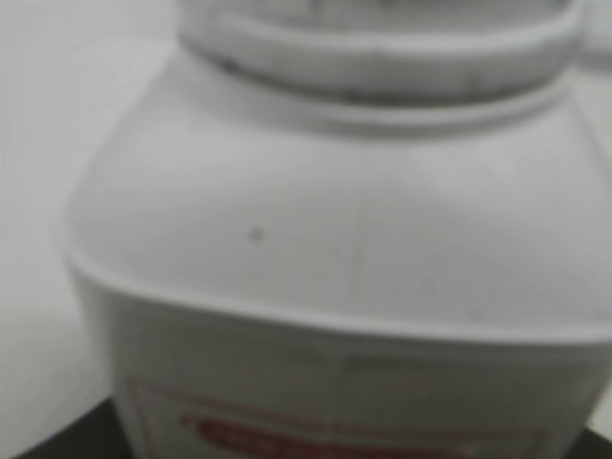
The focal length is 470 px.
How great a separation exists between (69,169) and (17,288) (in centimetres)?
6.1

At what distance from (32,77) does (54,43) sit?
0.04 metres

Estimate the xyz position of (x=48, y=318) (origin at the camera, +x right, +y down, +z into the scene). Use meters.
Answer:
(-0.081, 0.032, 0.148)

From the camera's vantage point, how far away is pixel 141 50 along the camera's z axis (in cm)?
27.1

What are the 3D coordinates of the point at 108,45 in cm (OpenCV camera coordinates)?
(-11.5, -9.8, 27.1)

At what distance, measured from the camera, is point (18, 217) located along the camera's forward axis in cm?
17.5

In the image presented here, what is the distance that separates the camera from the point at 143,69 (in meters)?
0.26

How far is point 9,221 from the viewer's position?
17.3 cm

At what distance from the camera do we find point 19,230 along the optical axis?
170mm

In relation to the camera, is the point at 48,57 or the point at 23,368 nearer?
the point at 23,368

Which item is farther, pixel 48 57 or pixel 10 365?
pixel 48 57

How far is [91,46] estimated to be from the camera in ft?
0.88

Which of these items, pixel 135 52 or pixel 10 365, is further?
pixel 135 52

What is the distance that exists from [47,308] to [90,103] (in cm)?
12.0

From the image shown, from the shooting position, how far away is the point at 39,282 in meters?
0.16

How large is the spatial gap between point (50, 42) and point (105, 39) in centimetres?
2.9

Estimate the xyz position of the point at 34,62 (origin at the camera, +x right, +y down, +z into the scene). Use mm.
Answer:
(-146, -82, 252)

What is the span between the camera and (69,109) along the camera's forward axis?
226 millimetres

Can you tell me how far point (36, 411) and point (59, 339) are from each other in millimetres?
21

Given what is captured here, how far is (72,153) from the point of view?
0.20m
